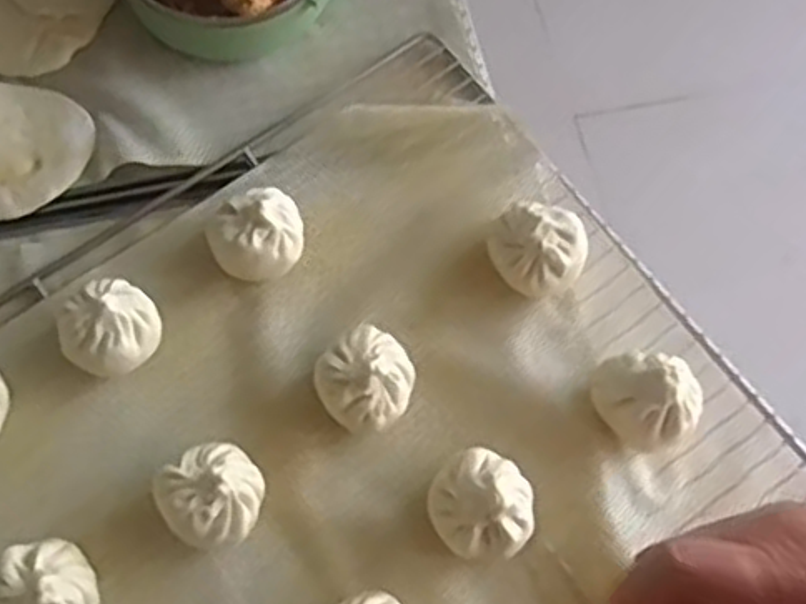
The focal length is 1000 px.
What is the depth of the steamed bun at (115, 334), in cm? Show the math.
Opposite edges: (56, 327), (162, 327)
Real size ≈ 5.9 cm
Size in the image = 162 - 56 = 106 px
Depth = focal length × real size / size in the image = 1000 × 5.9 / 106 = 55.7 cm
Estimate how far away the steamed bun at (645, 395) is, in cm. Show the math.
Opposite edges: (589, 398), (703, 398)
Real size ≈ 6.1 cm
Size in the image = 703 - 589 = 114 px
Depth = focal length × real size / size in the image = 1000 × 6.1 / 114 = 53.5 cm
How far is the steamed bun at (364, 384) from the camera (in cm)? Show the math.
Opposite edges: (336, 339), (393, 423)
Real size ≈ 5.5 cm
Size in the image = √((393 - 336)² + (423 - 339)²) = 102 px
Depth = focal length × real size / size in the image = 1000 × 5.5 / 102 = 53.9 cm
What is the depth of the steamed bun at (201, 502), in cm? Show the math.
Opposite edges: (151, 494), (265, 494)
Real size ≈ 5.9 cm
Size in the image = 265 - 151 = 114 px
Depth = focal length × real size / size in the image = 1000 × 5.9 / 114 = 51.8 cm
